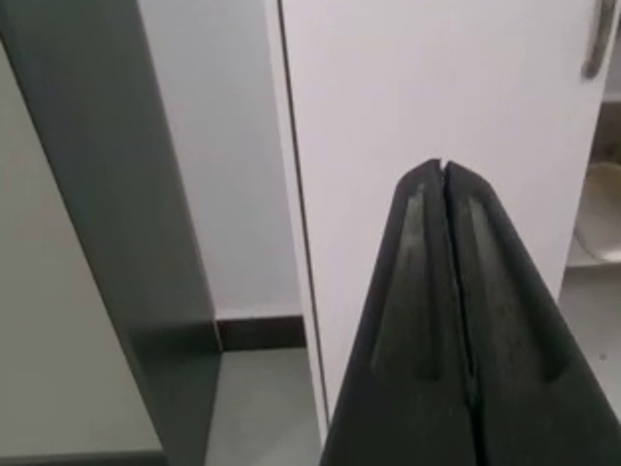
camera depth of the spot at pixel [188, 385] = 88.0 centimetres
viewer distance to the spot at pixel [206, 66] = 77.9 centimetres
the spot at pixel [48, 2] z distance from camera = 52.9 centimetres
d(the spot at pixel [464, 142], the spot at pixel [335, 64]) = 12.5 centimetres
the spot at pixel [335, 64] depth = 47.9 centimetres
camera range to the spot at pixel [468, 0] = 44.5 centimetres
